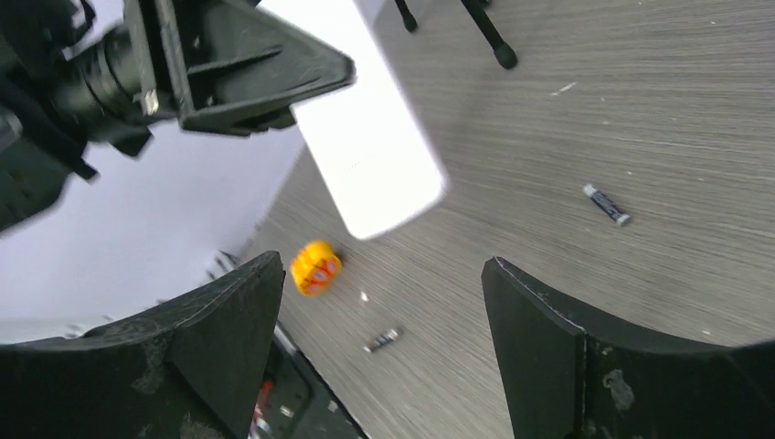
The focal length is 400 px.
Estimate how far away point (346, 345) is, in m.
0.430
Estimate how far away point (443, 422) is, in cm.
32.0
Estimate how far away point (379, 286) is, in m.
0.432
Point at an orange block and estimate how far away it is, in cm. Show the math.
Pixel: (315, 267)
Opposite edges: (298, 290), (331, 246)
Size in the image = sqrt((331 - 298)^2 + (290 - 246)^2) = 55 px
Physical size ≈ 6.6 cm
Distance from the camera = focal length * physical size / size in the image = 400 * 6.6 / 55 = 48.0 cm
